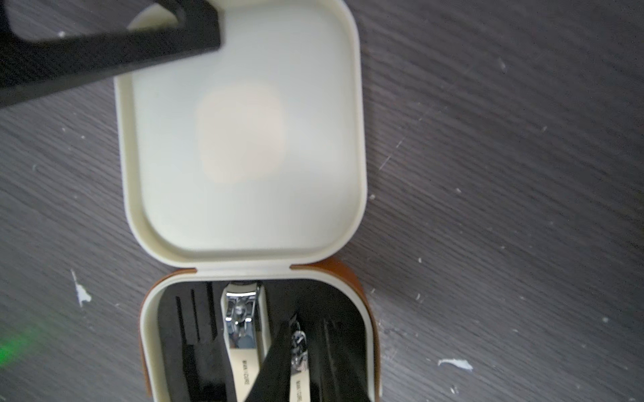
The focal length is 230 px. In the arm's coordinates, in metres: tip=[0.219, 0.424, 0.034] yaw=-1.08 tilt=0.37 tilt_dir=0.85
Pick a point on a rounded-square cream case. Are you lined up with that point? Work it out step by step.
Rounded-square cream case: pixel (150, 330)
Spot straight below the gripper: (316, 330)
Error right in the picture ≈ -0.073 m
Error up in the picture ≈ -0.004 m
Picture right, in the arm's axes = (cos(yaw), sin(yaw)) = (cos(-1.08), sin(-1.08)) = (0.471, -0.882)
Picture up, in the arm's axes = (-sin(yaw), cos(yaw)) = (0.882, 0.471)
Move = error right · picture right + error up · picture up = -0.073 · (0.471, -0.882) + (-0.004) · (0.882, 0.471) = (-0.038, 0.063) m
Goal = tip + move = (0.219, 0.424) + (-0.038, 0.063) = (0.181, 0.487) m
Length of the move = √((-0.038)² + 0.063²) = 0.074 m
Lined up (within 0.02 m)? 0.074 ≥ 0.02, so no
